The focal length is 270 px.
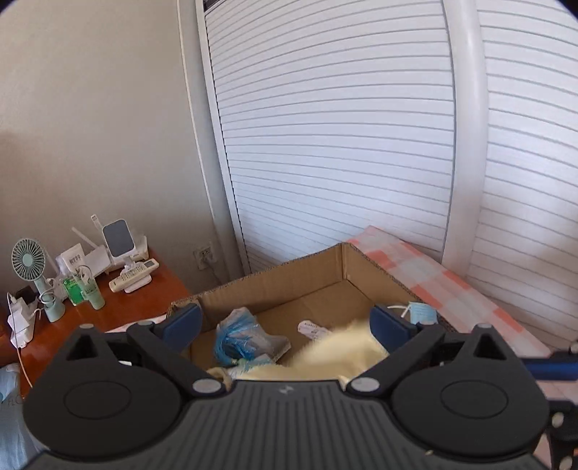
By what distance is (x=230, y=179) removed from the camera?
2.944 feet

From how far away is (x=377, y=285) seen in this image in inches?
12.56

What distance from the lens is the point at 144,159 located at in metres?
0.733

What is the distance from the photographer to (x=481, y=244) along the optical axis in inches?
13.77

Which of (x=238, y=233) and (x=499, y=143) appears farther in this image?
(x=238, y=233)

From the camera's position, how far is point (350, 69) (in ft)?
1.371

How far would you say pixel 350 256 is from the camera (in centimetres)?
36.5

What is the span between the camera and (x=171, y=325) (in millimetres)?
105

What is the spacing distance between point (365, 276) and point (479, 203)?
21.3 cm

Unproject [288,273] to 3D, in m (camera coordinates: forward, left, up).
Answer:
(0.353, -0.001, -0.040)

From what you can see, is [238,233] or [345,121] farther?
[238,233]

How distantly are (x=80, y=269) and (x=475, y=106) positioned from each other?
2.511 feet

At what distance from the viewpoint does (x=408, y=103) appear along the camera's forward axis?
1.236 feet

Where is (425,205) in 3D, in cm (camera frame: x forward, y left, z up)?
(43.9, -24.9, 6.6)

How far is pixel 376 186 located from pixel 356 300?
0.257 meters

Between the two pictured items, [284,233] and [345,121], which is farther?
[284,233]

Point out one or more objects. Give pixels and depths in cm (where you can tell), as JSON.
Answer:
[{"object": "cardboard box", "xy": [289, 286], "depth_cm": 36.3}, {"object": "small fan", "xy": [26, 260]}, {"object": "blue tasselled pouch", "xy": [234, 336], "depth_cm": 28.5}, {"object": "wooden nightstand", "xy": [126, 300], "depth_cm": 51.6}]

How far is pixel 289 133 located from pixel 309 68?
17.2 cm
